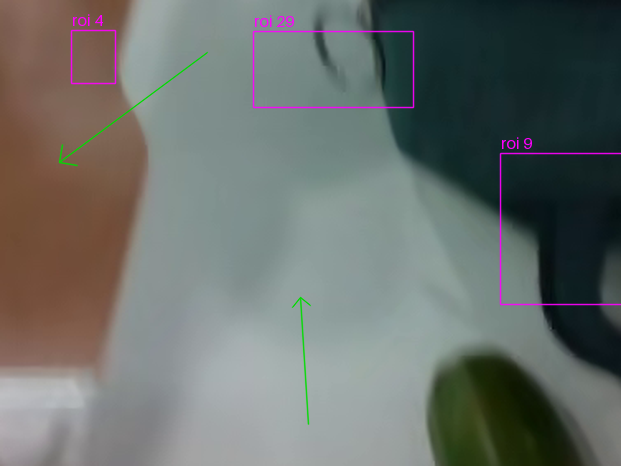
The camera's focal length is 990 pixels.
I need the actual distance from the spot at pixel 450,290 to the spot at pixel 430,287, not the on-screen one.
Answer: ~0.7 cm.
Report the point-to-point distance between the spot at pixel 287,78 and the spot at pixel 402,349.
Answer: ~12.5 cm.
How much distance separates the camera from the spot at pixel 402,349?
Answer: ~33.2 cm.
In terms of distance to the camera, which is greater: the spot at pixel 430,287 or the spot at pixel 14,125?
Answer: The spot at pixel 14,125.
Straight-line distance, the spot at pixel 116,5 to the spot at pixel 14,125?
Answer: ~18.2 cm.
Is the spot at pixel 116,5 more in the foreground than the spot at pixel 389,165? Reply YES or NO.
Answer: NO.
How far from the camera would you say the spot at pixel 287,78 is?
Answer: ~39.5 cm.
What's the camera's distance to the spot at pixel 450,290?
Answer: ~34.0 cm.
